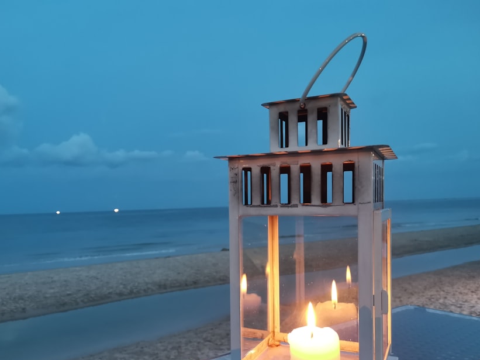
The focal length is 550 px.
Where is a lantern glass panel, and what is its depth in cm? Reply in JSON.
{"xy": [295, 284], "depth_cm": 59.1}
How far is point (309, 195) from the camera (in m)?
0.48
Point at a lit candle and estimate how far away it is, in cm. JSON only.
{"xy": [315, 352], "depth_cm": 50.1}
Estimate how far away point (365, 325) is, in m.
0.47
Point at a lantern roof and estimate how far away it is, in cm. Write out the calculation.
Location: (375, 149)
Endpoints: (216, 156), (393, 151)
Apparent span = √((393 - 216)² + (156 - 151)²) = 177 px
Real span ≈ 15.5 cm
Distance = focal length · real span / apparent span = 550 · 15.5 / 177 = 48.2 cm
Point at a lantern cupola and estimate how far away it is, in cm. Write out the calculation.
Location: (310, 123)
Endpoints: (270, 129), (349, 117)
Apparent span = √((349 - 270)² + (129 - 117)²) = 80 px
Real span ≈ 7.1 cm
Distance = focal length · real span / apparent span = 550 · 7.1 / 80 = 48.8 cm
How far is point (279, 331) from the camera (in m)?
0.61
